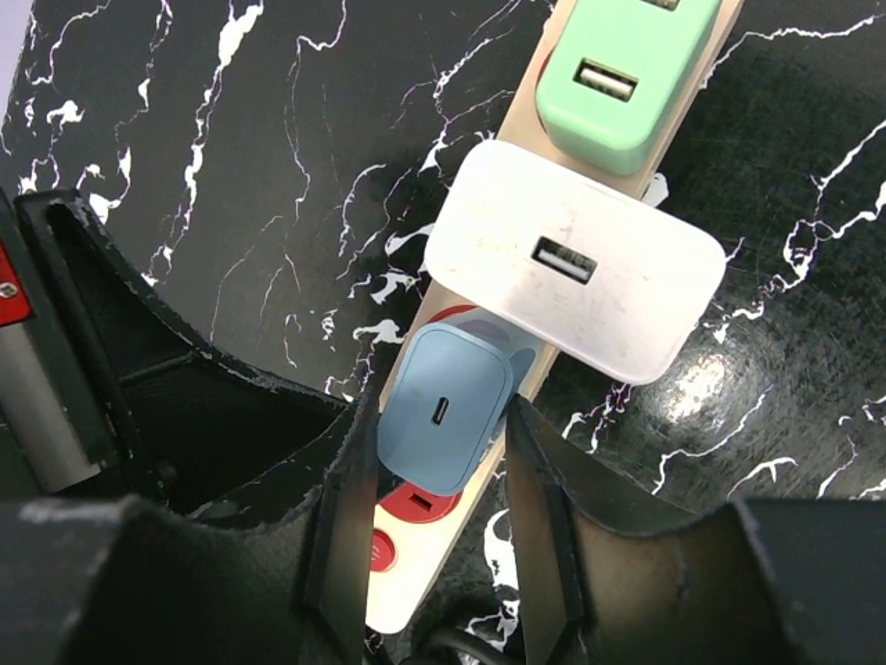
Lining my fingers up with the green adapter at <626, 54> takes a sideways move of 0.038 metres right.
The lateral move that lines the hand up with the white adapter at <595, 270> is 0.030 metres right.
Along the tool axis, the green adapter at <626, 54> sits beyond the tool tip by 0.032 metres.
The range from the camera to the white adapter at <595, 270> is 0.104 metres.
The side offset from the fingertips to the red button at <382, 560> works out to 0.022 metres left.
